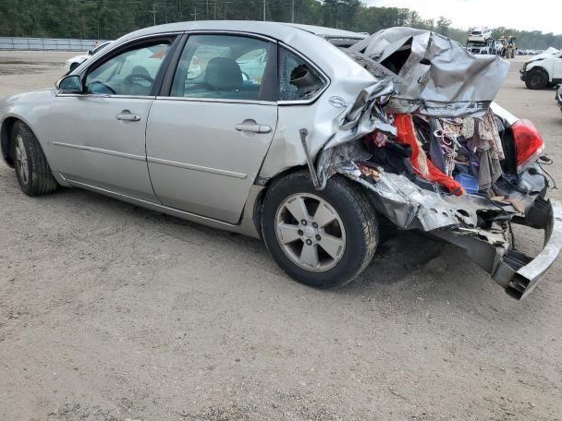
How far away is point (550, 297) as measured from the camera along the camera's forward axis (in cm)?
324

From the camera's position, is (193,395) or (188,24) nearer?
(193,395)

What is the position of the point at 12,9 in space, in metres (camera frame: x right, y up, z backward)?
(-39.68, 29.72, -71.29)

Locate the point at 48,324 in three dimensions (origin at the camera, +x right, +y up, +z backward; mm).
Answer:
(-1359, -667, -2824)

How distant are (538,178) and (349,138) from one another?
187cm

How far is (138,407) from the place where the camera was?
7.34 ft

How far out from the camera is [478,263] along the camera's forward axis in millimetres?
2909

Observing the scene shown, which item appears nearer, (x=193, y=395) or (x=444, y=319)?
(x=193, y=395)

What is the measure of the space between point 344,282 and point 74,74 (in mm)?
2961

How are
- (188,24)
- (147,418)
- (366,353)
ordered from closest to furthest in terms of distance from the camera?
(147,418)
(366,353)
(188,24)

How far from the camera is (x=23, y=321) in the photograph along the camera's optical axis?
9.32ft

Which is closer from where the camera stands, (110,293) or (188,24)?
(110,293)

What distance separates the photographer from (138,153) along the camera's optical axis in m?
3.75

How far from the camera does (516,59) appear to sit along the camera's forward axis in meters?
59.5

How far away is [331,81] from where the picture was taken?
3013 mm

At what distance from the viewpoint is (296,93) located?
10.3ft

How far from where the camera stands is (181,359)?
2.56 metres

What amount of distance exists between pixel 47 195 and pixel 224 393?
3.46 meters

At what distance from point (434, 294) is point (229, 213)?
1513 millimetres

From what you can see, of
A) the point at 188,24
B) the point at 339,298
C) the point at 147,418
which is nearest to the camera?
the point at 147,418

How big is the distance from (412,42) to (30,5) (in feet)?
289

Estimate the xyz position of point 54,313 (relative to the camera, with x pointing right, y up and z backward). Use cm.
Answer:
(-138, -63, -293)

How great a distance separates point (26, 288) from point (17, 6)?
84.4m
